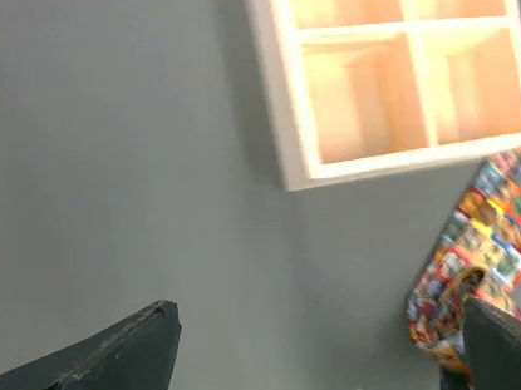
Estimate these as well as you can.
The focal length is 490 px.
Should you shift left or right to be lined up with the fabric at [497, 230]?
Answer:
It's right for the fabric at [497, 230].
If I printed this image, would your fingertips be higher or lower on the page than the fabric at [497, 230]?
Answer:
The fingertips are lower in the image.
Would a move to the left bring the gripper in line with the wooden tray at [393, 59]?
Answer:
no
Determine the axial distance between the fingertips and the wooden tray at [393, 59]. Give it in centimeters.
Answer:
Looks like 20.9 centimeters.
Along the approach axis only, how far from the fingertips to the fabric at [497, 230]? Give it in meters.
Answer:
Estimated 0.158 meters.
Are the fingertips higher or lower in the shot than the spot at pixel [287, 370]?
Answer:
In the shot, the fingertips appear higher than the spot at pixel [287, 370].
